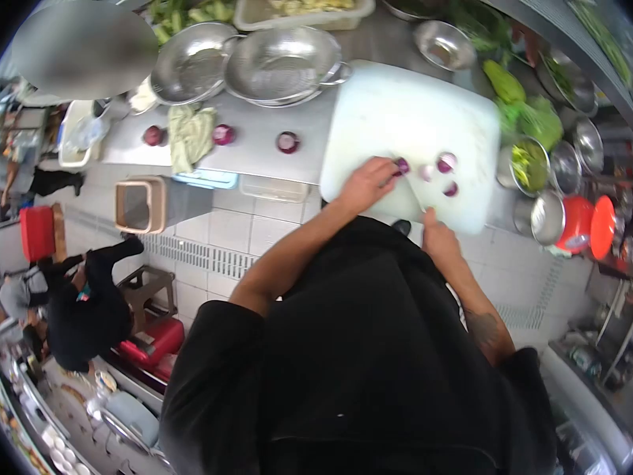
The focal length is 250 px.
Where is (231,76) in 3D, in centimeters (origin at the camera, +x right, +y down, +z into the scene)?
(-18.0, -33.4, 40.4)

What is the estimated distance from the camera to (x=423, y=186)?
0.462 metres

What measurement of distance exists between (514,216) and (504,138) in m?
0.203

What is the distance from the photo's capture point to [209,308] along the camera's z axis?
273 millimetres

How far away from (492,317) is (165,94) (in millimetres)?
858

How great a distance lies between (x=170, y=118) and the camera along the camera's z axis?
514mm

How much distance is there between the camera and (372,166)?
0.426 metres

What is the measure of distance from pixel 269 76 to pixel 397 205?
1.325ft

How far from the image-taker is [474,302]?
13.79 inches

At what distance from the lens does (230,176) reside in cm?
97.9

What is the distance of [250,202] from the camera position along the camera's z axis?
4.586ft

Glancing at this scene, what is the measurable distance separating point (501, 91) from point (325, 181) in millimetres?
503

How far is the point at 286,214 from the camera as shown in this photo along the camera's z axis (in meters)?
1.403

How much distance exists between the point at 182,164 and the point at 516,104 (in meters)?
0.837

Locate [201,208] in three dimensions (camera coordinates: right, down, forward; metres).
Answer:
(-0.673, -0.169, 1.318)

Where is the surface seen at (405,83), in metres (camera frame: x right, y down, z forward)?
(0.191, -0.343, 0.438)

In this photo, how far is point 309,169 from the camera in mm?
542
